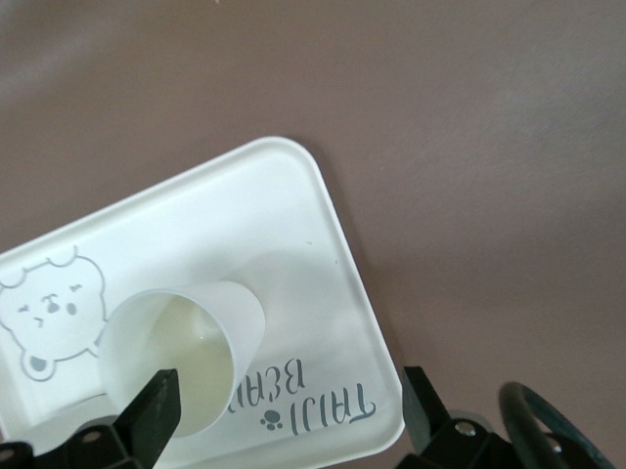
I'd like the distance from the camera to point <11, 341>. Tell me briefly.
Around 308 mm.

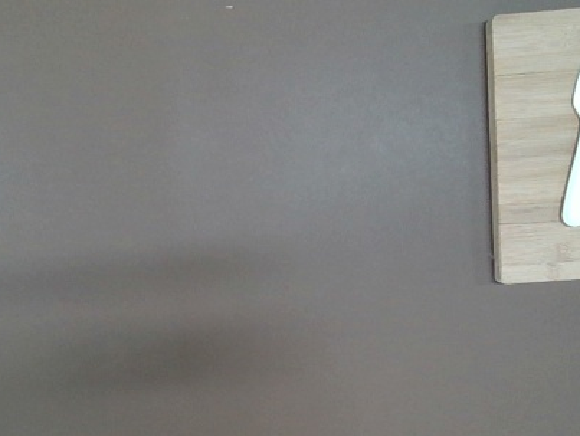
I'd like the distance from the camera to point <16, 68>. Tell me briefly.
Around 511 mm.

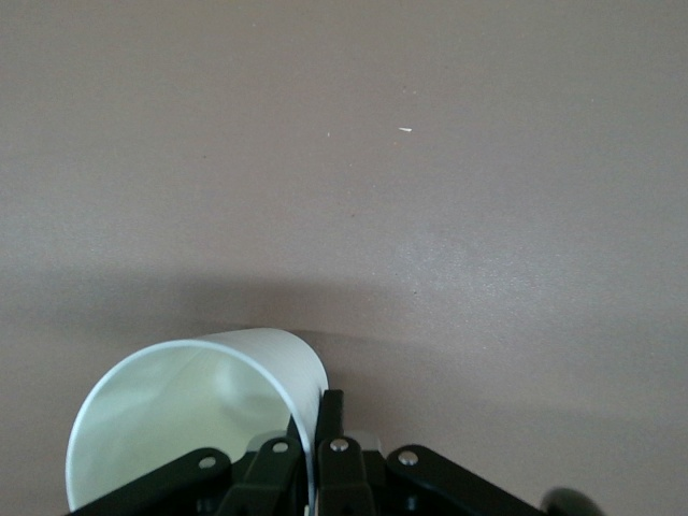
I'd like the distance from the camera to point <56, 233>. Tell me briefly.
Around 213 mm.

